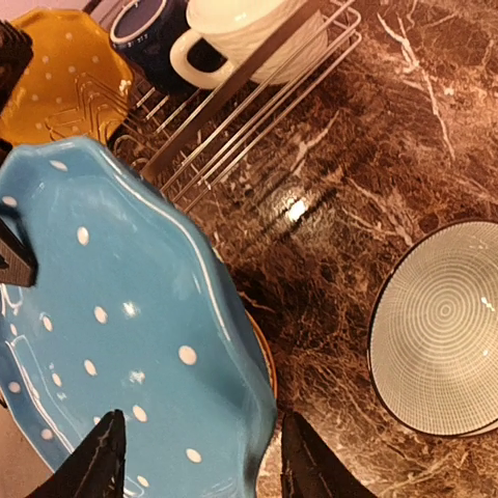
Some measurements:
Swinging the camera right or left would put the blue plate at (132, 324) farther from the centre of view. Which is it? right
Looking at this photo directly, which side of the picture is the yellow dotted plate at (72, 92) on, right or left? left
